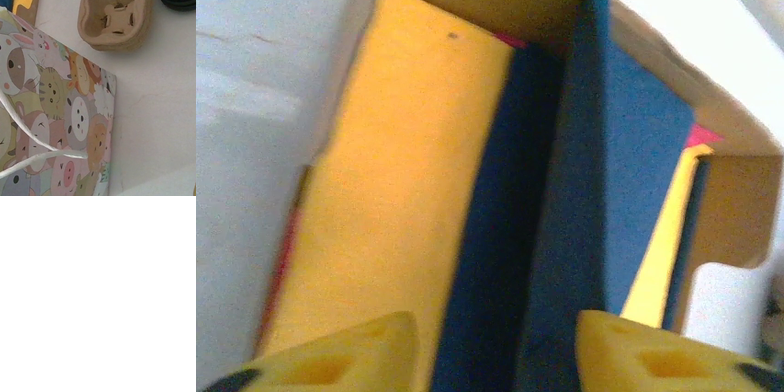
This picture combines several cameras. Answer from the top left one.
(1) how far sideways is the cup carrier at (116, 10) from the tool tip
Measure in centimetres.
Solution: 6.0 right
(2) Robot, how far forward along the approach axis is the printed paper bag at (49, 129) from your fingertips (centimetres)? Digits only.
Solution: 11.4
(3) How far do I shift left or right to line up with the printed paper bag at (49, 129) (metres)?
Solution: 0.029 left
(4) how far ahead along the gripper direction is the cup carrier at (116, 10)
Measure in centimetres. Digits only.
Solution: 33.7
